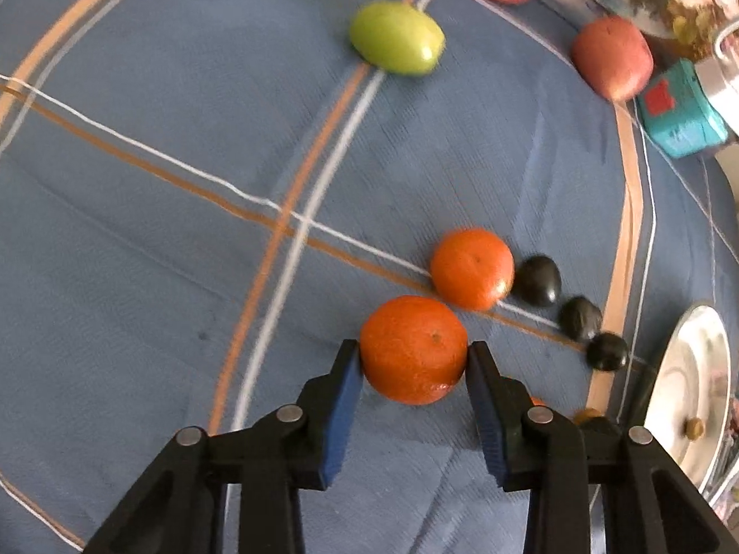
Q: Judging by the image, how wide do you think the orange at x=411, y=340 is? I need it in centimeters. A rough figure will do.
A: Approximately 3 cm.
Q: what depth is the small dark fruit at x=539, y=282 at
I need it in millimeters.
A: Approximately 161 mm.
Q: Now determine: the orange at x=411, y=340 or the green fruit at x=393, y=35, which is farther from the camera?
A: The green fruit.
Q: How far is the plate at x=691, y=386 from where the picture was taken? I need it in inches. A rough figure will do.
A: Approximately 10 in.
